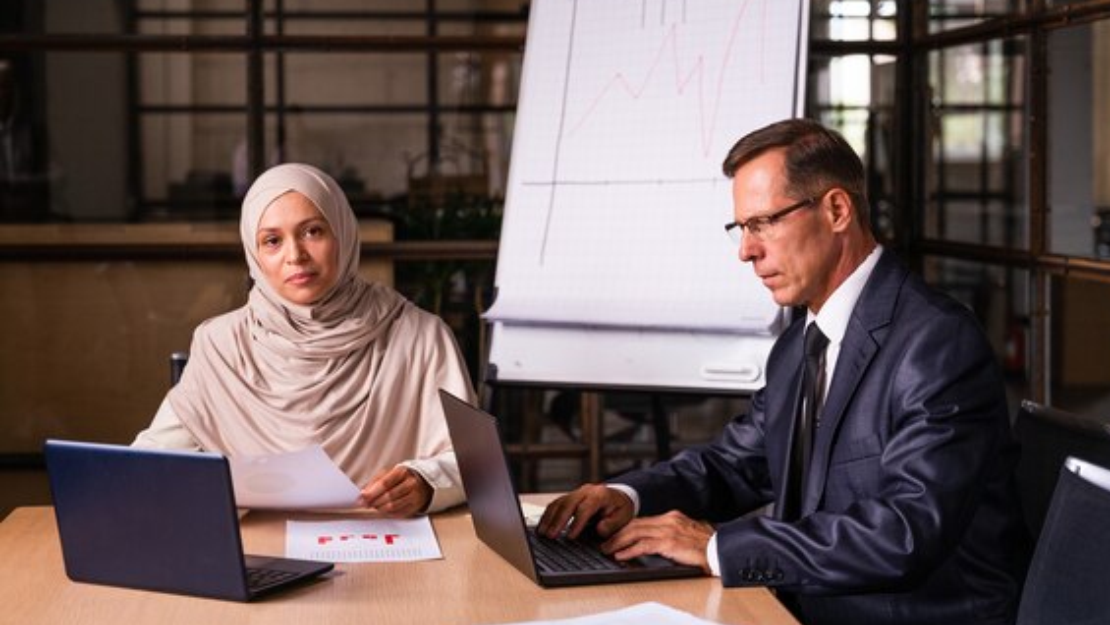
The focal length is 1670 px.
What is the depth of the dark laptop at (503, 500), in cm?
213.5
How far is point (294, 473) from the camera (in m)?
2.398
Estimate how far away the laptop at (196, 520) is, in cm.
203.3
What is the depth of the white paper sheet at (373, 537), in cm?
235.5
